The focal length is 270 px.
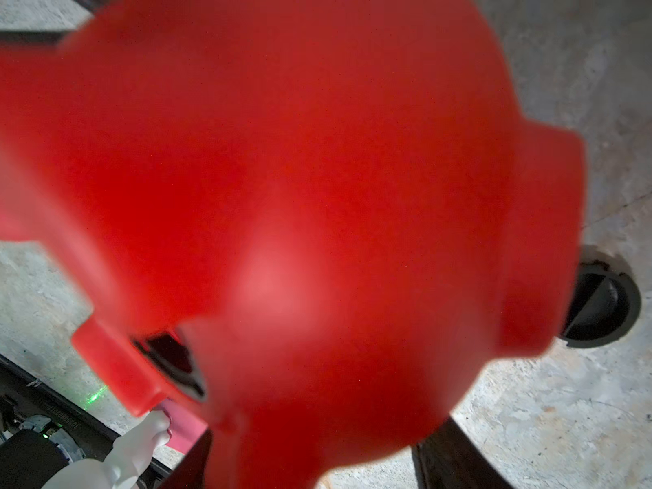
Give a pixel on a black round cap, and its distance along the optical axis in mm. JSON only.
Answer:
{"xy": [600, 304], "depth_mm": 114}

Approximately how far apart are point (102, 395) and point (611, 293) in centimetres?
34.8

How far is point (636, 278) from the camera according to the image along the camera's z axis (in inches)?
4.37

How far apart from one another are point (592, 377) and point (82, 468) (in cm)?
27.2

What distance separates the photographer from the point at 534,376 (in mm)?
133

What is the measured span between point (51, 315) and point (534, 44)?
344mm

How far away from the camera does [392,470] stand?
0.173m

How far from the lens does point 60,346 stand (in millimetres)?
232

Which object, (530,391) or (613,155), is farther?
(530,391)

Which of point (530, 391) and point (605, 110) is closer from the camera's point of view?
point (605, 110)

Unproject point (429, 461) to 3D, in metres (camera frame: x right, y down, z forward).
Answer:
(0.027, 0.053, 0.072)

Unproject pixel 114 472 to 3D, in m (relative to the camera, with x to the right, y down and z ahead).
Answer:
(-0.127, 0.127, 0.166)

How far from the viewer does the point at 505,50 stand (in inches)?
3.97

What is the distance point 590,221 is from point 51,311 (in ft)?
1.139

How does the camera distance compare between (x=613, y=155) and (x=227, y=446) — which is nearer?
(x=227, y=446)

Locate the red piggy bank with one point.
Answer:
[309,212]

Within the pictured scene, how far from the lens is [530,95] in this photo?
0.337 ft

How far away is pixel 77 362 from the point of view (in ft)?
0.760

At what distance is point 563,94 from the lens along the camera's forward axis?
0.329 ft
